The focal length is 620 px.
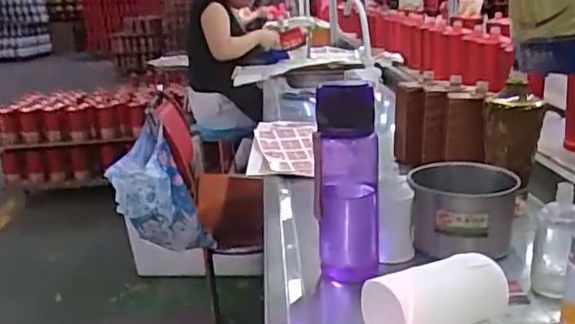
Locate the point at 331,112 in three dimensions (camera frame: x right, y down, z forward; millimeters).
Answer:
(48, -53, 667)

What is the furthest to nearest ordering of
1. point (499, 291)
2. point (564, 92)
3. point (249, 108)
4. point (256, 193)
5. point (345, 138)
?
point (249, 108) → point (256, 193) → point (564, 92) → point (345, 138) → point (499, 291)

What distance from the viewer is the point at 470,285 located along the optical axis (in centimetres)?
59.0

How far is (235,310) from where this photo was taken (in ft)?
6.416

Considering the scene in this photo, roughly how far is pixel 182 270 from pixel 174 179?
100.3 cm

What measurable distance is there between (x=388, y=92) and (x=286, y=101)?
0.451m

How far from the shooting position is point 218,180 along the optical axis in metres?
1.797

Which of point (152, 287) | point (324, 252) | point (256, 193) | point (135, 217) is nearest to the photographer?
point (324, 252)

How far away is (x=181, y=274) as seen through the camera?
2.367 metres

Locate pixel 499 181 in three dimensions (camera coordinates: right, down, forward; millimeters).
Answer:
(286, 26, 808)

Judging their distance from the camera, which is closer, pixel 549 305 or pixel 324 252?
pixel 549 305

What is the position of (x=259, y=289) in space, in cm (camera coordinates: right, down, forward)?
(-10.0, 46.7, 225.8)

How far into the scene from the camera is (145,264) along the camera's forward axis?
95.94 inches

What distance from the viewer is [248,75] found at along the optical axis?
7.840 feet

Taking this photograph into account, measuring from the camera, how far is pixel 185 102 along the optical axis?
2872mm

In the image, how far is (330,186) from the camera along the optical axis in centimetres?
73.0

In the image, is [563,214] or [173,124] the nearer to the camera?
[563,214]

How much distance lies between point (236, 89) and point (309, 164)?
1.417 metres

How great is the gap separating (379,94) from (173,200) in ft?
3.536

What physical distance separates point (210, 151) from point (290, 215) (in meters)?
1.690

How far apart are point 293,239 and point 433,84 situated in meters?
0.388

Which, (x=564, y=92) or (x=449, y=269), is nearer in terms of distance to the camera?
(x=449, y=269)

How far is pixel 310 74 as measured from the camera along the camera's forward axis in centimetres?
246.6
